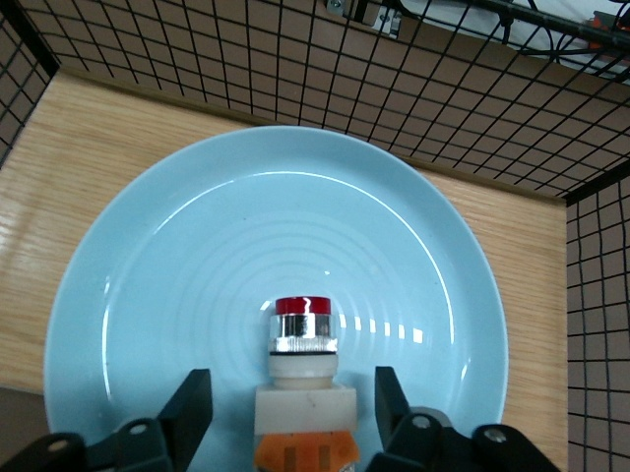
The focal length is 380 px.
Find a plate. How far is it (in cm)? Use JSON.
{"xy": [254, 216], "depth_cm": 18.2}
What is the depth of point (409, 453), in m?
0.093
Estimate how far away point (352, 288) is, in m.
0.183
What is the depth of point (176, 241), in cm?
17.3
